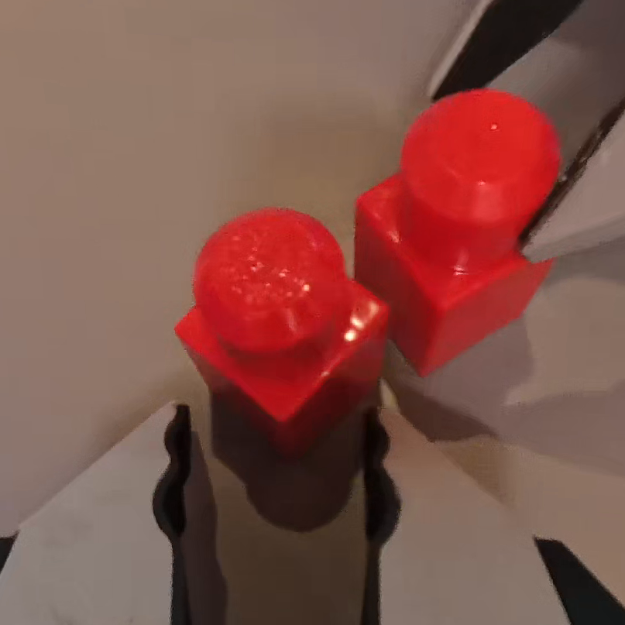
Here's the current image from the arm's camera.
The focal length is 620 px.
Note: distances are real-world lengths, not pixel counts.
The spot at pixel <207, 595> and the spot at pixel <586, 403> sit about 0.10 m from each other.
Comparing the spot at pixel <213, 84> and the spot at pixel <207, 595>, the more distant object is the spot at pixel <213, 84>.
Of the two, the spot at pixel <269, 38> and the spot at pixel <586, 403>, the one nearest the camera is the spot at pixel <586, 403>.
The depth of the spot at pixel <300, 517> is 0.14 m.
